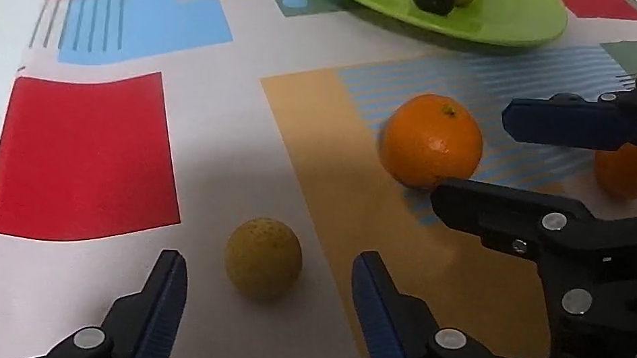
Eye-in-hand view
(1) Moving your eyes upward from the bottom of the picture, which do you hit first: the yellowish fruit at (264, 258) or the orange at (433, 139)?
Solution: the yellowish fruit
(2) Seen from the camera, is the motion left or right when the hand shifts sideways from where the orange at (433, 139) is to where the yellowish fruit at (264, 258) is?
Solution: left
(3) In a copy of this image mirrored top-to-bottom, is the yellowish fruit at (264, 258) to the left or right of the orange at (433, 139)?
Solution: left
